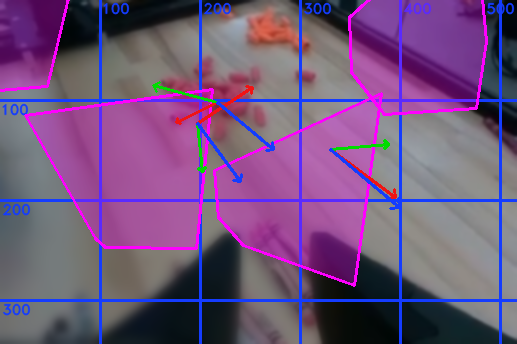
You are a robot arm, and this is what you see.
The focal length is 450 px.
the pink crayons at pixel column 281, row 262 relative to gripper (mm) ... right: 24; down: 127; forward: 193
